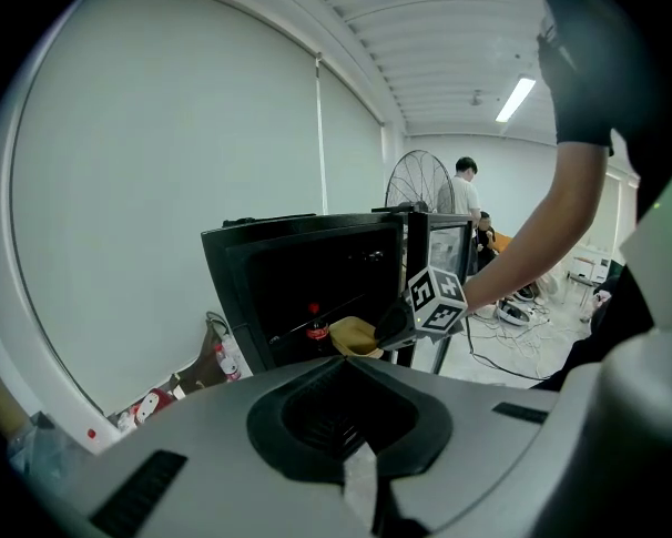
the spot at (226, 316) distance to camera ... 0.168 meters.
the spot at (289, 132) or the spot at (387, 153) nearer camera ... The spot at (289, 132).
the spot at (457, 249) camera range ... 0.535 meters.
3D dist the spot at (457, 249) to the spot at (226, 316) ... 0.693 meters.
distance from camera to the spot at (312, 178) ... 1.230 meters.
